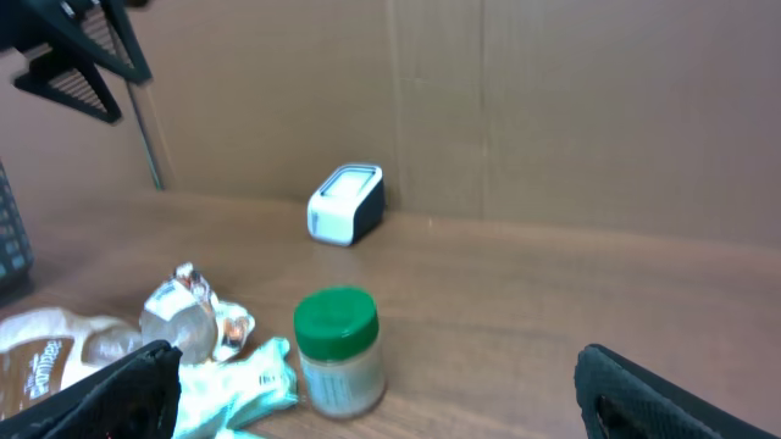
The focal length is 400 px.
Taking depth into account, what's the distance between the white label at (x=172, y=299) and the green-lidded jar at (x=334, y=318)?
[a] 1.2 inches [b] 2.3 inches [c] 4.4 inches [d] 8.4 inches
d
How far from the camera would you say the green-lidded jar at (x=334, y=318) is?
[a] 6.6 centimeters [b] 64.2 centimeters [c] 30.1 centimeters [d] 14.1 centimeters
c
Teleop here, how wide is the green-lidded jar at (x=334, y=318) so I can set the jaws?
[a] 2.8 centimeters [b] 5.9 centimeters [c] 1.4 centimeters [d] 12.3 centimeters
b
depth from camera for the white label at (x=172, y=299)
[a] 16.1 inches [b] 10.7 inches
a
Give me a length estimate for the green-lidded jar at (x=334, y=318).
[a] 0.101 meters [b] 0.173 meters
a
